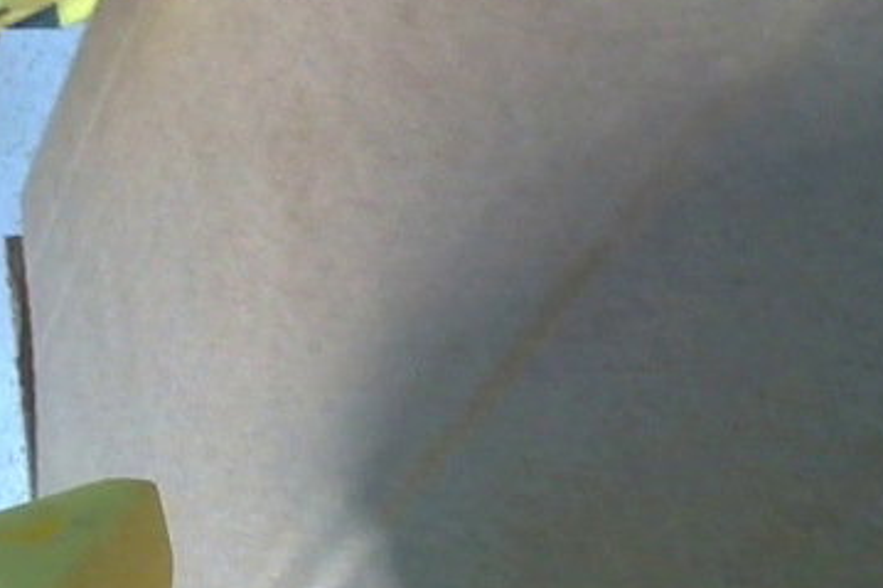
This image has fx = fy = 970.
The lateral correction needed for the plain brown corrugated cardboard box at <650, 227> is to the right.
